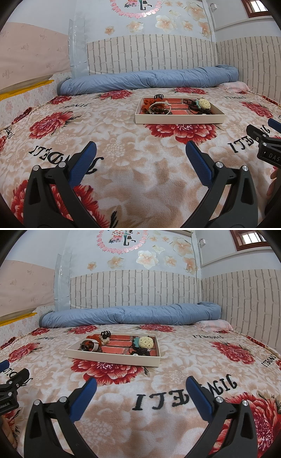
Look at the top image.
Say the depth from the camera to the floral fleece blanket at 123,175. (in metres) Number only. 0.175
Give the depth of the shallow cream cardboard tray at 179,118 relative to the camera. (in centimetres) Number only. 32.9
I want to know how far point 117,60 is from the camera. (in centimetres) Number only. 121.7
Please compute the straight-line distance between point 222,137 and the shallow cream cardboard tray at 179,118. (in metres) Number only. 0.155
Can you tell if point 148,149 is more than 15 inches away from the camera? no
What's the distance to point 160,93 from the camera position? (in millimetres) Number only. 736
